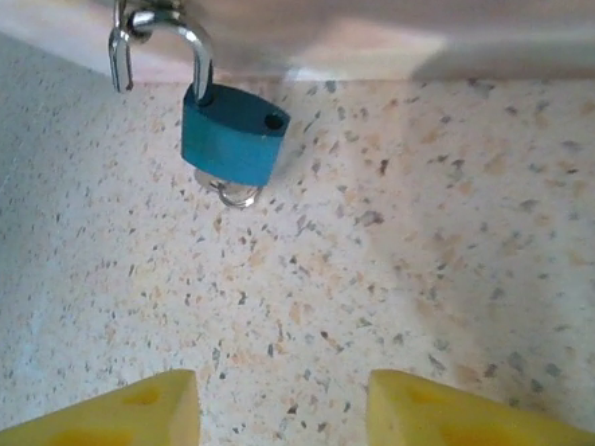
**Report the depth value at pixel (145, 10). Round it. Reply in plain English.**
Close to 0.09 m.

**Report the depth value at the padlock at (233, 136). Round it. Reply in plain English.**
Close to 0.12 m.

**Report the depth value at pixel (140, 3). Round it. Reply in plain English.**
Close to 0.09 m.

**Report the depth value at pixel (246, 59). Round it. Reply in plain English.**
Close to 0.14 m.

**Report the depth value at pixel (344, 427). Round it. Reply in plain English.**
Close to 0.11 m.

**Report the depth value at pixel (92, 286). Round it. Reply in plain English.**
Close to 0.20 m.

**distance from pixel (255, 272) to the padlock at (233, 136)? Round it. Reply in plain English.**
They're about 0.04 m apart.

